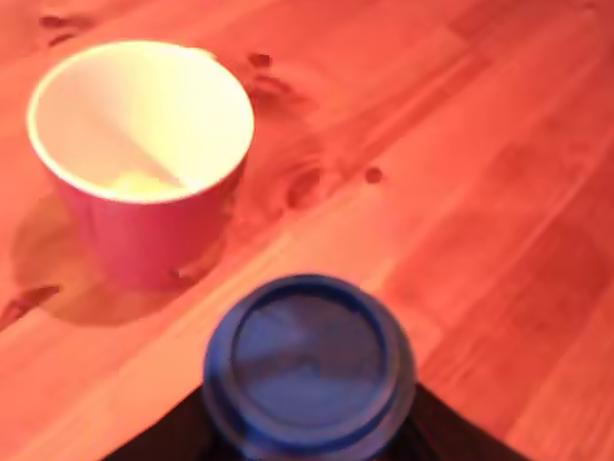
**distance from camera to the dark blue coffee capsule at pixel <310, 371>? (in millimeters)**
The dark blue coffee capsule at pixel <310, 371> sits about 93 mm away.

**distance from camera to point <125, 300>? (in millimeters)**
Point <125, 300> sits about 254 mm away.

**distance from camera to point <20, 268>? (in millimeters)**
Point <20, 268> sits about 253 mm away.

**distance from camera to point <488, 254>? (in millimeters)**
Point <488, 254> sits about 307 mm away.

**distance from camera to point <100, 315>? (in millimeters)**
Point <100, 315> sits about 247 mm away.

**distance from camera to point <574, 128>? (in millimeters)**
Point <574, 128> sits about 379 mm away.

